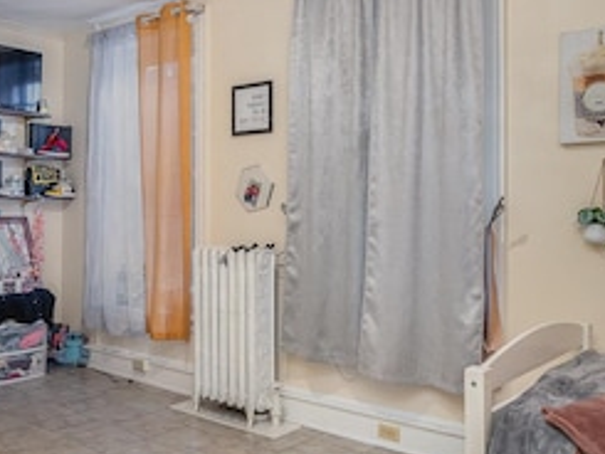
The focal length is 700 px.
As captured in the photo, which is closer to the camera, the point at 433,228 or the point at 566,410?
the point at 566,410

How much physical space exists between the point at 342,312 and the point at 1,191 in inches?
99.8

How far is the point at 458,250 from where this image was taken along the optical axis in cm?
325

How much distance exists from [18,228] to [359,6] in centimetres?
286

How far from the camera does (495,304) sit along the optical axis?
3220mm

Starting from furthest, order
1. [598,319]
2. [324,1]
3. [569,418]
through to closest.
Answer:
[324,1]
[598,319]
[569,418]

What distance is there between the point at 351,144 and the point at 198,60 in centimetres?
127

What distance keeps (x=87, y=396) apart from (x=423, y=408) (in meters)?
2.07

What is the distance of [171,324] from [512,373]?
7.89 feet

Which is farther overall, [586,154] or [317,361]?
[317,361]

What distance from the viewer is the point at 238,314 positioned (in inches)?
150

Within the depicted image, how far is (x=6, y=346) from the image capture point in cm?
439

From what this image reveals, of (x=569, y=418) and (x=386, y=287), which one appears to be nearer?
(x=569, y=418)

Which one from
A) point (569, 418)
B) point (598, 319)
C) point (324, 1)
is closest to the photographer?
point (569, 418)

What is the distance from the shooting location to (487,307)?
3213mm

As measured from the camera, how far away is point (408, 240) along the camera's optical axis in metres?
3.37

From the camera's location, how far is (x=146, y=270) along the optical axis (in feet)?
14.5

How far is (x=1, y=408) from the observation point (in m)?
3.87

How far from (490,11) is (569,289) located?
4.08 feet

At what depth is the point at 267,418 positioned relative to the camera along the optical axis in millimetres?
3892

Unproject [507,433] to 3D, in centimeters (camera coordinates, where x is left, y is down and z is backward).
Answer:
(-56, 59, -212)

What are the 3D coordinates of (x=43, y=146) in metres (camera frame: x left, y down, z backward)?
(1.89, -0.58, -4.80)

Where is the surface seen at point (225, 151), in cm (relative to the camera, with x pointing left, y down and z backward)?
(48, -45, -415)
